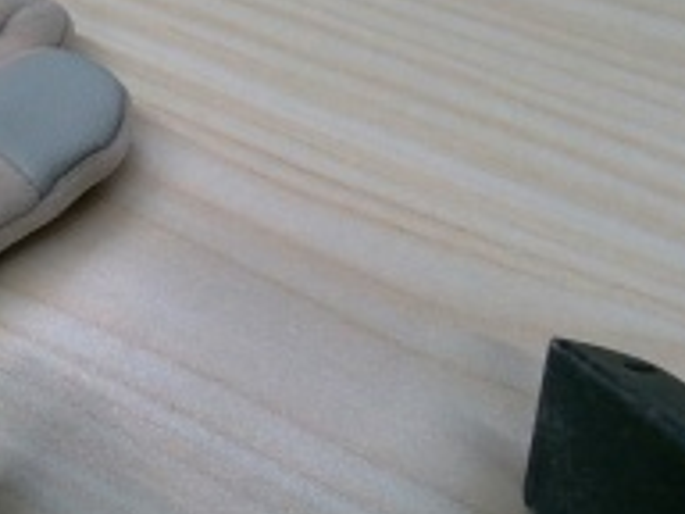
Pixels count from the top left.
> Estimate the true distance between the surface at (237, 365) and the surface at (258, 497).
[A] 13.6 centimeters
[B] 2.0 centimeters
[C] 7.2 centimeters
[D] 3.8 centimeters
B
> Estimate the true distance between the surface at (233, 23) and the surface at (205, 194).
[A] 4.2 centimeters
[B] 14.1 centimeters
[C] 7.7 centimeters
A
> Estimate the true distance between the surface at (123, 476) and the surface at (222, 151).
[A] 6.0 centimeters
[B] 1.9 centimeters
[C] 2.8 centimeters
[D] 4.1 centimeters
A
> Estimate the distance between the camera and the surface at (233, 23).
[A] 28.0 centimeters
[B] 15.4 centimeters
B
